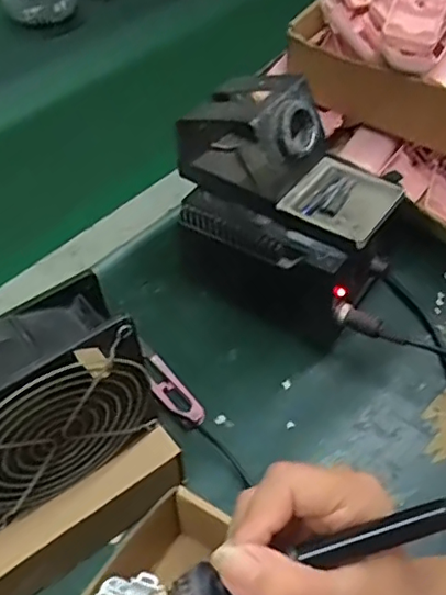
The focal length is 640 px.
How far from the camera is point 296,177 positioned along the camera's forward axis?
0.472m

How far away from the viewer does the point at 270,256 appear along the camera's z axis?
1.555 ft

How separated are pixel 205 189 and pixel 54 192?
1.233 ft

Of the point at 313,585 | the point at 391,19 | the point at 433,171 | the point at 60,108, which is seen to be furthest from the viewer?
the point at 60,108

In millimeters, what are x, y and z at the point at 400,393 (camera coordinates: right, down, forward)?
(140, 76, 491)

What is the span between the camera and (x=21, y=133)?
0.807m

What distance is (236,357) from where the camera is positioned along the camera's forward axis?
1.661 ft

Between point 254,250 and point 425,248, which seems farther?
point 425,248

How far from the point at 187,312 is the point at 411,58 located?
287 mm

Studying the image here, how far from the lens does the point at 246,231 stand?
0.483 m

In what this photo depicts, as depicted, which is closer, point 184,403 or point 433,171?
point 184,403

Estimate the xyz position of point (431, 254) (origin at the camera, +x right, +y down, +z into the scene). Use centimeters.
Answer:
(18.5, -3.8, 56.1)

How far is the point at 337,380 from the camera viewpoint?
0.500m

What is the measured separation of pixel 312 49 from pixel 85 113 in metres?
0.330

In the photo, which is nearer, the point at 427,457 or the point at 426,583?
the point at 426,583

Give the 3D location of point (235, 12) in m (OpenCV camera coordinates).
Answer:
(0.018, -0.366, 0.860)

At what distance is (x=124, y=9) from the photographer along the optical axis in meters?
0.871

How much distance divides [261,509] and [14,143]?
666mm

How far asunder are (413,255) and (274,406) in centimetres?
19.1

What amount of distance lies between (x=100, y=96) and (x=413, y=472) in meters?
0.607

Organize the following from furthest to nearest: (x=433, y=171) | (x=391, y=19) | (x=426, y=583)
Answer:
(x=433, y=171)
(x=391, y=19)
(x=426, y=583)

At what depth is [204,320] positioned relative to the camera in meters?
0.531

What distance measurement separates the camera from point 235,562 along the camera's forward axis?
0.238 m
